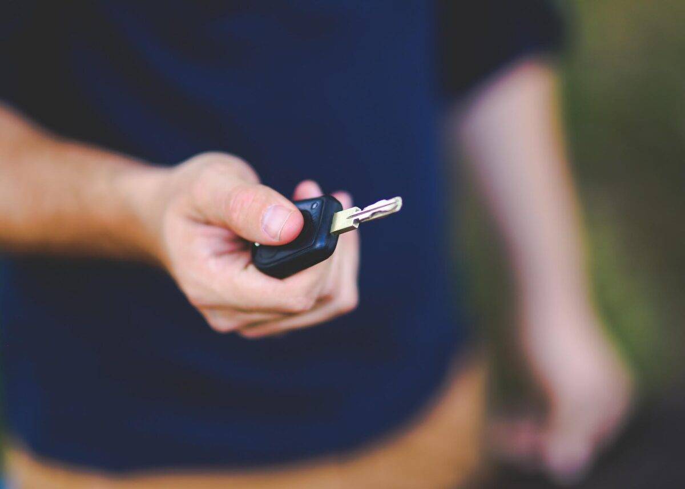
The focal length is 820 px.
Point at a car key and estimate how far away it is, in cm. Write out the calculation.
Pixel: (316, 233)
Opposite edges: (257, 267), (401, 198)
Size in the image = sqrt((401 - 257)^2 + (267 - 198)^2) = 160 px
Physical size: about 7.5 cm
Distance = focal length * physical size / size in the image = 820 * 7.5 / 160 = 38.4 cm
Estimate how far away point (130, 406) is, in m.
0.550
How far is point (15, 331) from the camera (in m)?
0.561
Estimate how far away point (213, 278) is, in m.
0.401
